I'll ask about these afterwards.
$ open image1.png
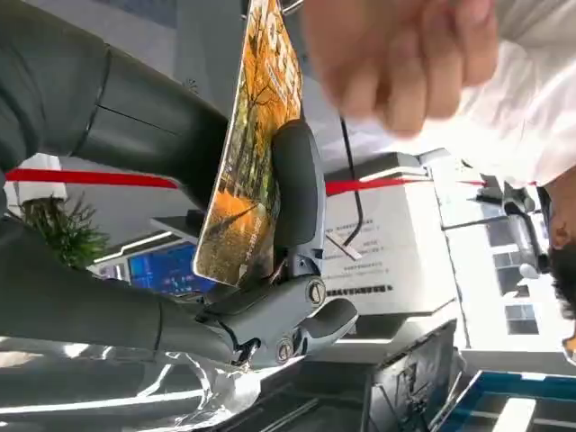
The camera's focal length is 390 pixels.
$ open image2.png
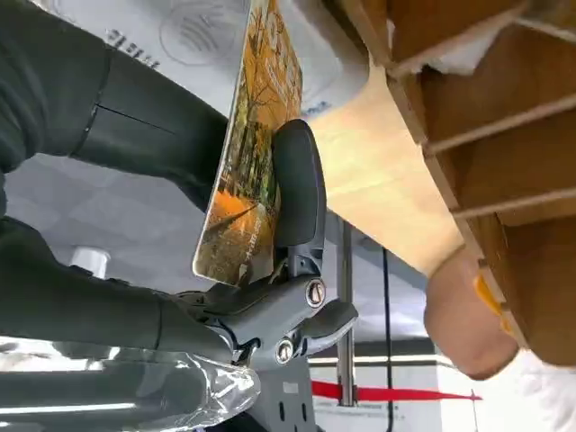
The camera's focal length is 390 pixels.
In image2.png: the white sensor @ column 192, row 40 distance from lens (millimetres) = 167
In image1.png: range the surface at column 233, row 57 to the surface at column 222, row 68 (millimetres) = 57
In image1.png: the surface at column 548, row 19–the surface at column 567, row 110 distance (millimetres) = 131
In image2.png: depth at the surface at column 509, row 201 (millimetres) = 122
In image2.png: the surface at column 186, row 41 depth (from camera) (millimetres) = 167
